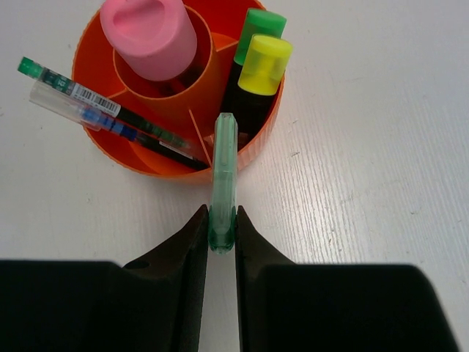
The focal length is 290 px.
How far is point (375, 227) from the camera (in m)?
0.261
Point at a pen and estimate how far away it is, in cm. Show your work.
Location: (222, 213)
Edges: (212, 183), (235, 184)
Size in the image = sqrt((235 - 212)**2 + (184 - 183)**2) = 23 px
Physical size ~ 1.1 cm
Distance from the camera = focal length * physical size / size in the image = 290 * 1.1 / 23 = 13.9 cm
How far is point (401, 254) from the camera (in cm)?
25.6
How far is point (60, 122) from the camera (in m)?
0.301
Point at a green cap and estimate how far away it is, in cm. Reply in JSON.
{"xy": [28, 67], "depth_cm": 16.5}
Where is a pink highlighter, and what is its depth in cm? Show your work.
Location: (150, 32)
Edges: (108, 40), (196, 40)
Size in the image = 196 - 108 = 88 px
Physical size ~ 4.4 cm
Distance from the camera = focal length * physical size / size in the image = 290 * 4.4 / 88 = 14.5 cm
